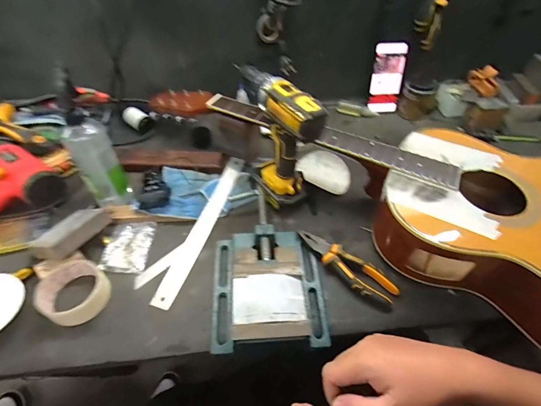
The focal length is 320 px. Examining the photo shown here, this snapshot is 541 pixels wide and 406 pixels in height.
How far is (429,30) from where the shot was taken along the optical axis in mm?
727

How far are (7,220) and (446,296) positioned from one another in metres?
0.752

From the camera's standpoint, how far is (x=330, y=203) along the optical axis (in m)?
0.609

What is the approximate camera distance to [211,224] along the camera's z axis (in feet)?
1.889

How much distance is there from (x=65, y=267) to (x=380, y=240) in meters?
0.499

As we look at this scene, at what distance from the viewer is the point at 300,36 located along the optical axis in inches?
31.11

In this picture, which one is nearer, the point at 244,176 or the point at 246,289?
the point at 246,289

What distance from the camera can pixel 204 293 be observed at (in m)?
0.487

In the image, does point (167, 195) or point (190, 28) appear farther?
point (190, 28)

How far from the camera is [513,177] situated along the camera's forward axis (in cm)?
50.3

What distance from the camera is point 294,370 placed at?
1.820 ft

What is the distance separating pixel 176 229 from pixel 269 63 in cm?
43.1

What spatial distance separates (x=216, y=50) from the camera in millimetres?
715

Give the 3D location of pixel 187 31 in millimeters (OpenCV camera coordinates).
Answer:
(-180, -373, 686)

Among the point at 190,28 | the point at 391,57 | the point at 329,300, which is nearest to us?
the point at 329,300

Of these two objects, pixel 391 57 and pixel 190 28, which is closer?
pixel 190 28

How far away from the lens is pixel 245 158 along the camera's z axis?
2.191 ft

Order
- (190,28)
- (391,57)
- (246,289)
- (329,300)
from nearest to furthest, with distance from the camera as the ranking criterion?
(246,289), (329,300), (190,28), (391,57)

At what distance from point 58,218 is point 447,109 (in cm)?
92.3

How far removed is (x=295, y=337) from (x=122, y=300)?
0.263 m

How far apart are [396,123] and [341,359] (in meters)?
0.625

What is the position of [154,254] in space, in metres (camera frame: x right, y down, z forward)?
(-0.196, 0.087, 0.535)

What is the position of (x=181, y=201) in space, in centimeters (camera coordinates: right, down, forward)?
(-16.3, -0.3, 57.9)
